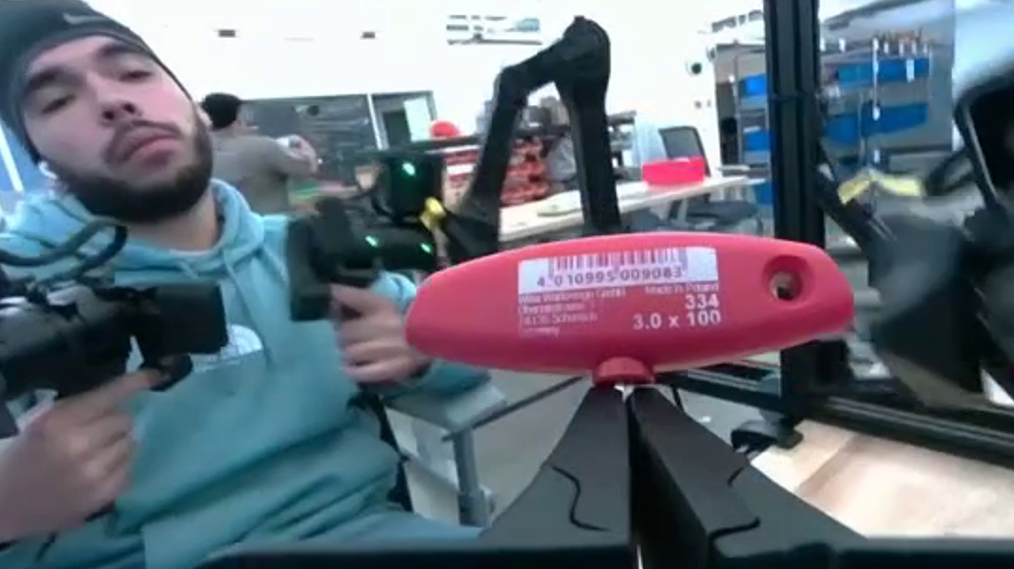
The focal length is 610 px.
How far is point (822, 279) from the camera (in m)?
0.108
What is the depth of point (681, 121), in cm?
423.7
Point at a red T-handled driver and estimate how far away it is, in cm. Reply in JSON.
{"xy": [624, 308], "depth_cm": 10.8}
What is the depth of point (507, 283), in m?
0.112
